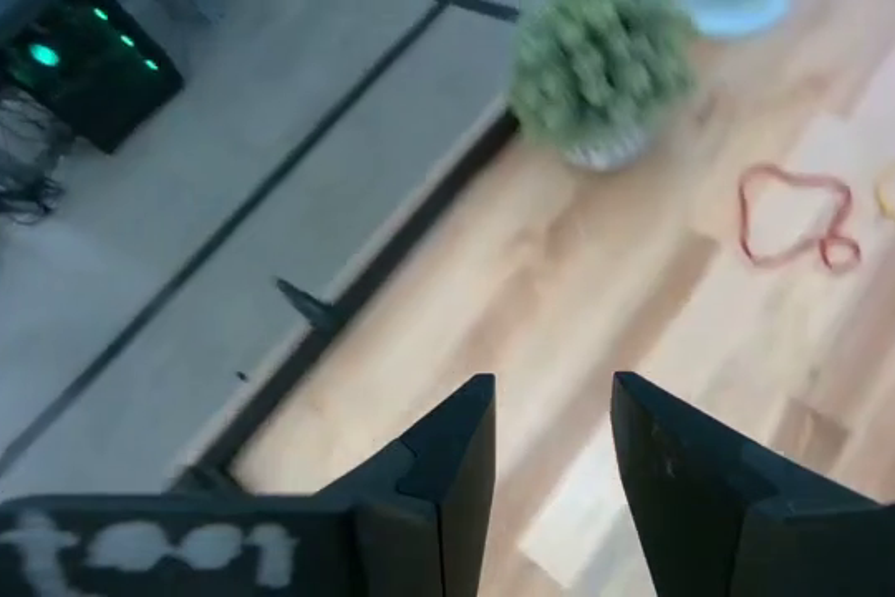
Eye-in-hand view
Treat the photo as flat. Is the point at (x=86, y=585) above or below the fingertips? below
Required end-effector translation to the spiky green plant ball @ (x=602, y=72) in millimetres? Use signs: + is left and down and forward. (-54, -80, +311)
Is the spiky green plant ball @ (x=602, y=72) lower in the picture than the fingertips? no
